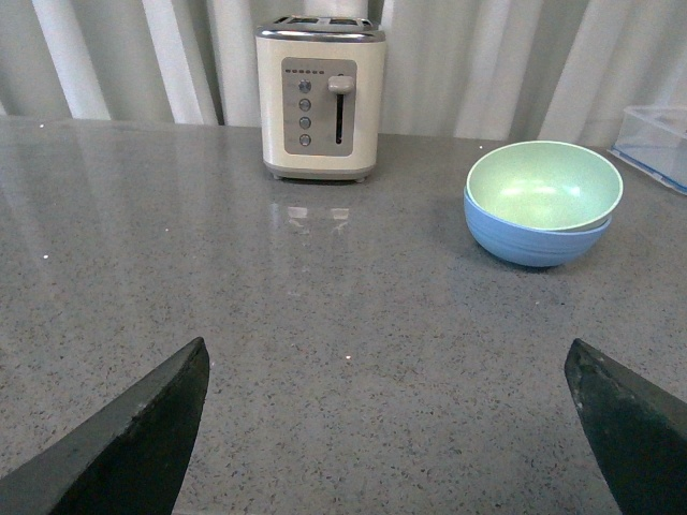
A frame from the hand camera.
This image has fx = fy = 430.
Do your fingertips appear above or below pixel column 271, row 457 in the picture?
above

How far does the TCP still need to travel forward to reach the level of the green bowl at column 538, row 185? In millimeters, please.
357 millimeters

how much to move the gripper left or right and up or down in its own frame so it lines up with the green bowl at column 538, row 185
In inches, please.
right by 7.8 inches, down by 3.3 inches

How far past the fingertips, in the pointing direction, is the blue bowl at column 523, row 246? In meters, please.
0.250 meters

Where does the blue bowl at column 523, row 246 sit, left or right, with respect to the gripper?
right

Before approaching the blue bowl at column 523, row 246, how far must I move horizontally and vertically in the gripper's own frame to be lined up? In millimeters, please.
right by 147 millimeters, down by 102 millimeters

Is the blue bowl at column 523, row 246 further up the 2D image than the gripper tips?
yes

